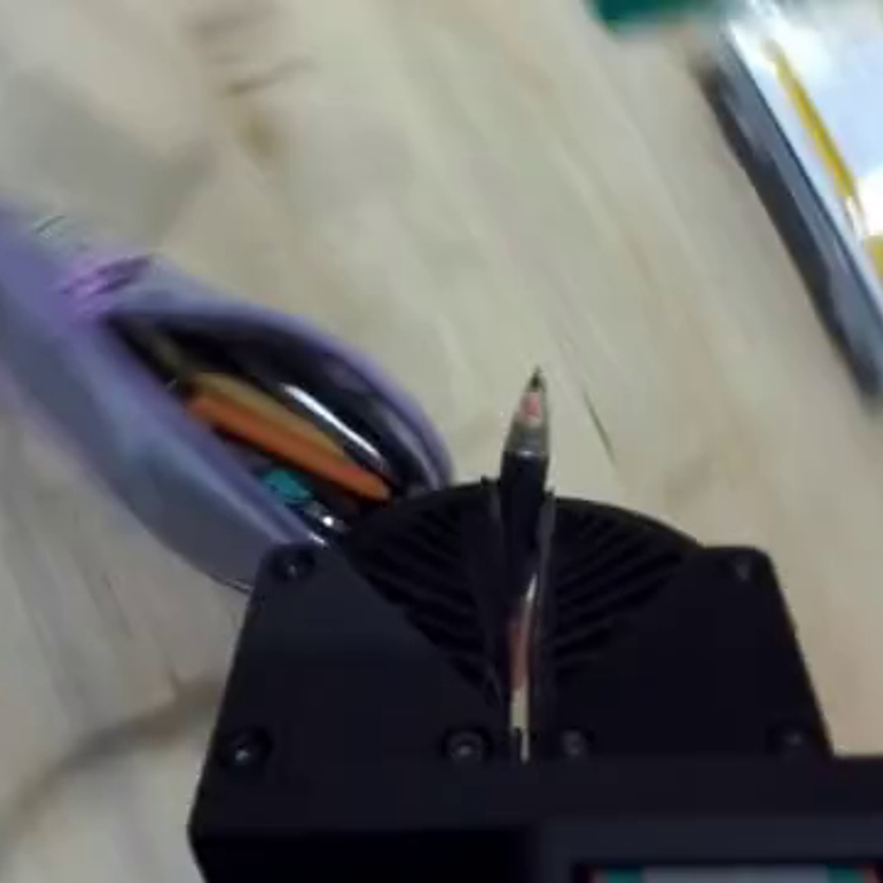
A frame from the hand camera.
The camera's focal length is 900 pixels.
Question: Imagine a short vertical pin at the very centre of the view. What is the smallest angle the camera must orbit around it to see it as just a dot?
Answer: about 15°

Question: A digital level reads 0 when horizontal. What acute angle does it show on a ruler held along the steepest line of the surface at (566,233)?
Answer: about 0°

